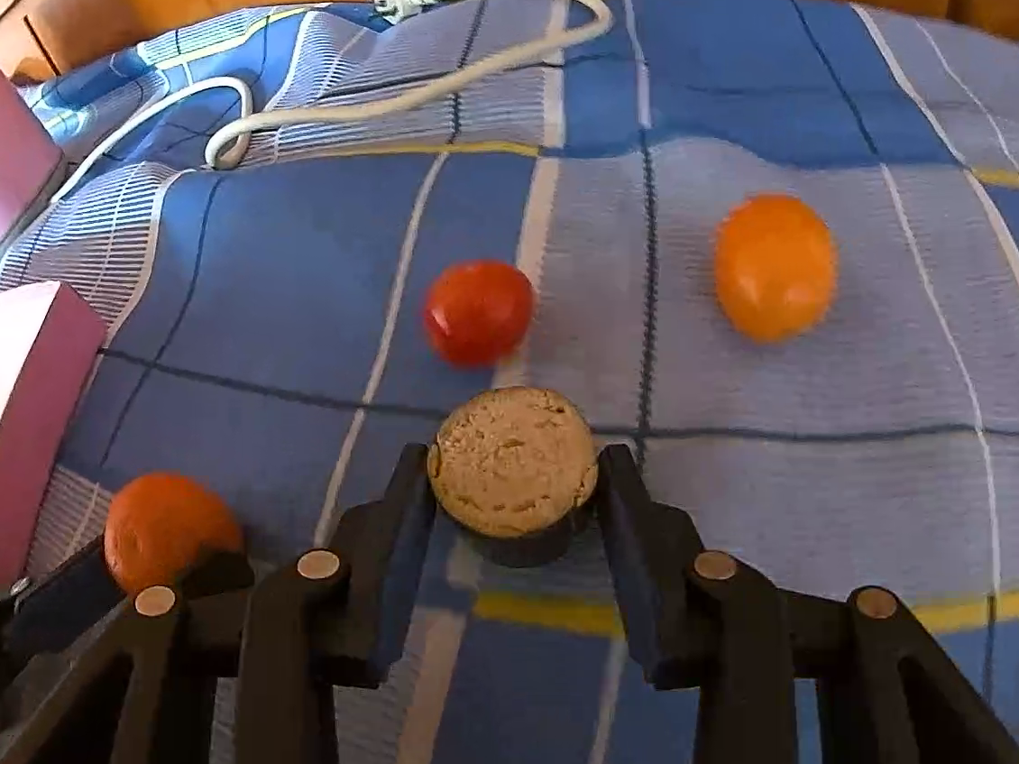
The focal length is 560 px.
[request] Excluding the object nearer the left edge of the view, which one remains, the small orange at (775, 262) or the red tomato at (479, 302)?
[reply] The small orange
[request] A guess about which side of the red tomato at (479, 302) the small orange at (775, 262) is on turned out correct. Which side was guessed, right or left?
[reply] Right
